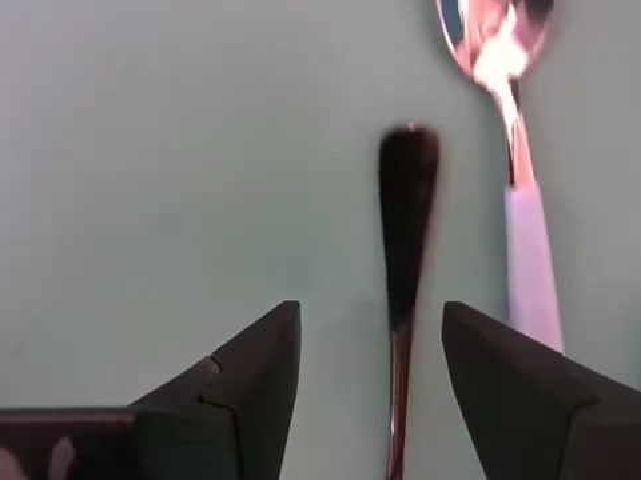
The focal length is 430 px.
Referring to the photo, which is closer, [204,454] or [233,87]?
[204,454]

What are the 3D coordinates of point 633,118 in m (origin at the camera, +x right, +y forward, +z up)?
(0.087, 0.117, 0.034)

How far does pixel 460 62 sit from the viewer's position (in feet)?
0.345

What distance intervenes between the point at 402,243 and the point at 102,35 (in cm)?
9.2

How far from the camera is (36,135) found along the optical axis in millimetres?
109

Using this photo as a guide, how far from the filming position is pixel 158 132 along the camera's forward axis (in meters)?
0.110

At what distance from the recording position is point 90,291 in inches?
4.72

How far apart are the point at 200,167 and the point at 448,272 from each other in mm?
75

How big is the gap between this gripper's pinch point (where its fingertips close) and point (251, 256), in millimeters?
37

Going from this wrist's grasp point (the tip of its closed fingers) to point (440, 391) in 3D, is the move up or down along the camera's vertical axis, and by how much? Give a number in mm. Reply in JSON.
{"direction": "down", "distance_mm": 28}

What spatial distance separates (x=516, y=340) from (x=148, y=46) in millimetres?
105

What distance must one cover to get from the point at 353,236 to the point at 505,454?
64 millimetres

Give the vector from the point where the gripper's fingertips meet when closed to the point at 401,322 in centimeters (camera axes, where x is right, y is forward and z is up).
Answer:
(1.1, 1.9, -0.4)

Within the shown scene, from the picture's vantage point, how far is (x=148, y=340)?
0.408 ft

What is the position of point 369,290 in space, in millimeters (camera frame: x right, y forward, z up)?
(14, 125, -14)

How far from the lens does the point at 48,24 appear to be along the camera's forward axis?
103 mm

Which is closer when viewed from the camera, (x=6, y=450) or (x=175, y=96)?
(x=6, y=450)

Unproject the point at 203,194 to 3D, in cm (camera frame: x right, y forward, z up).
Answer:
(-3.1, 11.5, 1.2)

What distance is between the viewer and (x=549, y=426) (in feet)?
0.201

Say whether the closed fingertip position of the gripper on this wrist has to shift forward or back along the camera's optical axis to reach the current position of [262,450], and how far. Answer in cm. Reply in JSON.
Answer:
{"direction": "back", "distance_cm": 3.7}

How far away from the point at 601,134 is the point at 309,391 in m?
0.112

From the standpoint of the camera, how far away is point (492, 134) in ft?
0.378

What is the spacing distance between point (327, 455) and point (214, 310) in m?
0.061

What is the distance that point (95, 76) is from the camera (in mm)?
106
